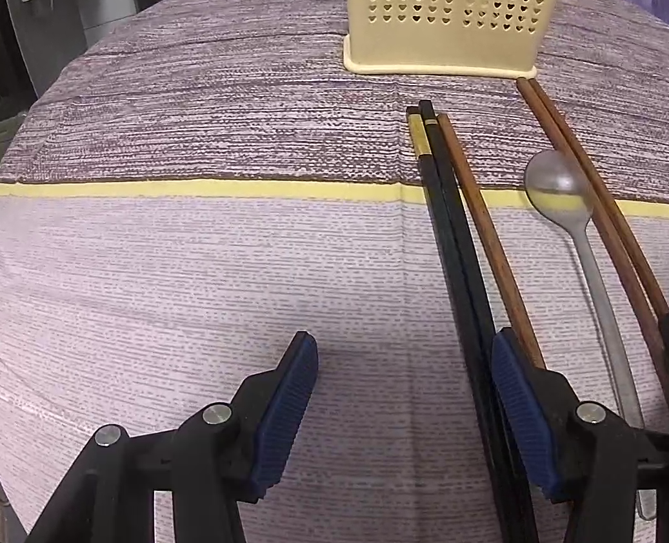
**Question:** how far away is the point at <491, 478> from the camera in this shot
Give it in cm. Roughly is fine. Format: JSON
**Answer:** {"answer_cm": 10}

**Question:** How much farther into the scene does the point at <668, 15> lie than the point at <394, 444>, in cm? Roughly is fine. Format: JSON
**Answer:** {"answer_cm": 41}

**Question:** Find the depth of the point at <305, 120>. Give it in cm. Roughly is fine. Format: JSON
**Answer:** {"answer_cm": 20}

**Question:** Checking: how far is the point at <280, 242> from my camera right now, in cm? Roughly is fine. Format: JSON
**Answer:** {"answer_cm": 16}

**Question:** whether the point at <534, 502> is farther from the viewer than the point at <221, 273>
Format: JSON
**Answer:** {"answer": false}

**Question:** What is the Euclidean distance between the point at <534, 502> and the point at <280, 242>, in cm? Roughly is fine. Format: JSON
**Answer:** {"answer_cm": 13}

